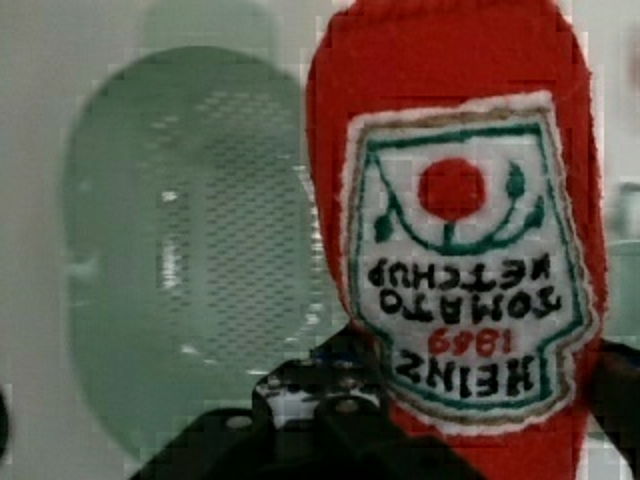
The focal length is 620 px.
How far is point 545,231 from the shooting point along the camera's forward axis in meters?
0.118

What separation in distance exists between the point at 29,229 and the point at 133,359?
10.5 centimetres

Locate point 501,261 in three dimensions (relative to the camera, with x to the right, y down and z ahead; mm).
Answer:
(35, 4, 119)

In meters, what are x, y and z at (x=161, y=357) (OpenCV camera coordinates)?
(-0.097, 0.072, 0.386)

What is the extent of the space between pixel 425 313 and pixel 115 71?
342 millimetres

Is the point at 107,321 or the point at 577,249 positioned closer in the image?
the point at 577,249

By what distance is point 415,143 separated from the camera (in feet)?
0.382

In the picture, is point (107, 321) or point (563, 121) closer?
point (563, 121)

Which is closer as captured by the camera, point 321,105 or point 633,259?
point 321,105

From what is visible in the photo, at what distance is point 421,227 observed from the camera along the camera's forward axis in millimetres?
119

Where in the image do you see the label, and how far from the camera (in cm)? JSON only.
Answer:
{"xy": [461, 249], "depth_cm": 11.9}

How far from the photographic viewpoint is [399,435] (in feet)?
0.322

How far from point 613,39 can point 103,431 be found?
410mm

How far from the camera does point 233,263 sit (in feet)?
1.280

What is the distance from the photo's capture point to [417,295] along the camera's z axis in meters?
0.122

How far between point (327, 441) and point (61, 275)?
0.332 m

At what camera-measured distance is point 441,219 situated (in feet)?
0.388

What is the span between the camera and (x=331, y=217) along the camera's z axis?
12.6cm
